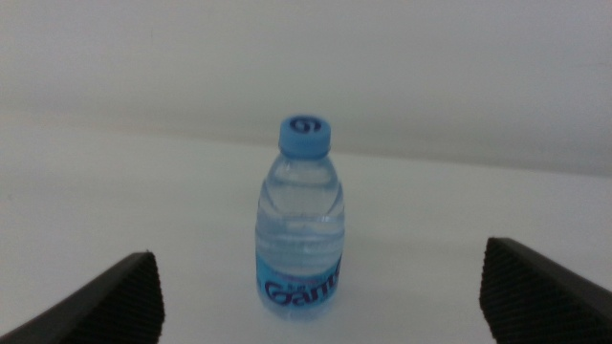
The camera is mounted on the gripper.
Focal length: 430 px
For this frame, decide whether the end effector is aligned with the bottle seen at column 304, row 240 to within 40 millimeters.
No
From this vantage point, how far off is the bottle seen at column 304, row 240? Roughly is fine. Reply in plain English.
It's roughly 280 millimeters from the lens.
